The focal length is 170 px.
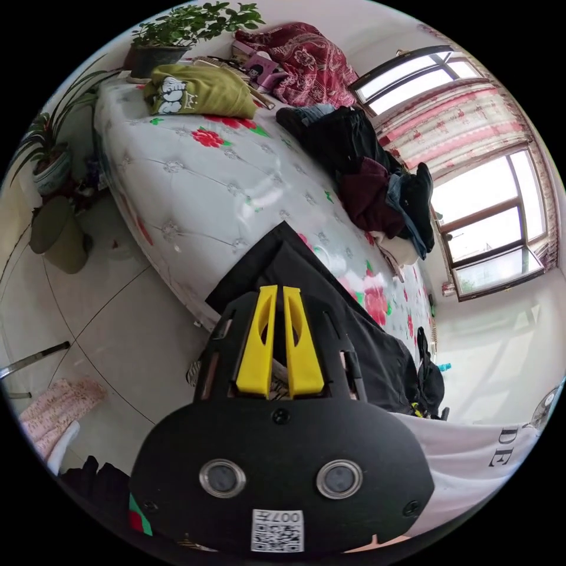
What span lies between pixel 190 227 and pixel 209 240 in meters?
0.041

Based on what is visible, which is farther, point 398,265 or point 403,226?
point 398,265

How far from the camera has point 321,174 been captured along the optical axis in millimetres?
606

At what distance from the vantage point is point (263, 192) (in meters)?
0.366

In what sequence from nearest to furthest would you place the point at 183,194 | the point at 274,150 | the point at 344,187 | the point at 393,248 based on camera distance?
1. the point at 183,194
2. the point at 274,150
3. the point at 344,187
4. the point at 393,248

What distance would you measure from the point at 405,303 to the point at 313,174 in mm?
940

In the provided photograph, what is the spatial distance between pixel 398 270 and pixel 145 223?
1077mm

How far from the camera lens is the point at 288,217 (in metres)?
0.395

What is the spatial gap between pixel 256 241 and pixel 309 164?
19.90 inches

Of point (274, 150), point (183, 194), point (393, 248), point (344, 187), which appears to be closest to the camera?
point (183, 194)

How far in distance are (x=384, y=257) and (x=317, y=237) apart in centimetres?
58.6

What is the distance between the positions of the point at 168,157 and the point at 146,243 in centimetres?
19.5

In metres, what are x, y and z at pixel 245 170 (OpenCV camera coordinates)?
(-0.099, -0.291, 0.346)

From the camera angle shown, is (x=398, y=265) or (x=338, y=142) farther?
(x=398, y=265)

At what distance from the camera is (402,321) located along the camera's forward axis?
800 millimetres

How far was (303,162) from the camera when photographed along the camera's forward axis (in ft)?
1.772

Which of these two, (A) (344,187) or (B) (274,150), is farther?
(A) (344,187)

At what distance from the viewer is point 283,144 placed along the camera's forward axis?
1.641 feet

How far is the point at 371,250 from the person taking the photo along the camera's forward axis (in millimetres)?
699

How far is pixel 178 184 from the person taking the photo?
234 millimetres

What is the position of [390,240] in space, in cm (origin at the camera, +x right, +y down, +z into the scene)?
(53.5, -24.3, 73.0)

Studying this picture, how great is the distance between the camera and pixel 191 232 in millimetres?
247

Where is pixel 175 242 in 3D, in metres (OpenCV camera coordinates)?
(-0.192, -0.080, 0.246)
